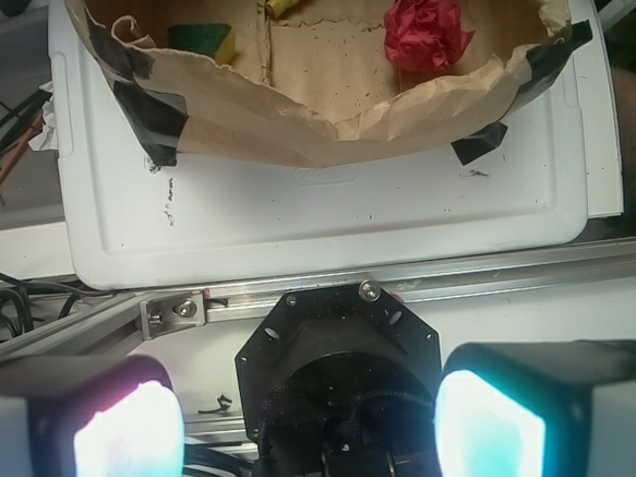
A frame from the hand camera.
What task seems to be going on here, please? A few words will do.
Probably picking or placing small items

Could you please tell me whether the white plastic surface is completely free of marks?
No, it has dark marks.

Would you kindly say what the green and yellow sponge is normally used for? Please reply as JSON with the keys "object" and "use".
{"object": "sponge", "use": "scrubbing and washing dishes or surfaces"}

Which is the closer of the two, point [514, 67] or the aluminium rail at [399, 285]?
The nearer one is point [514, 67].

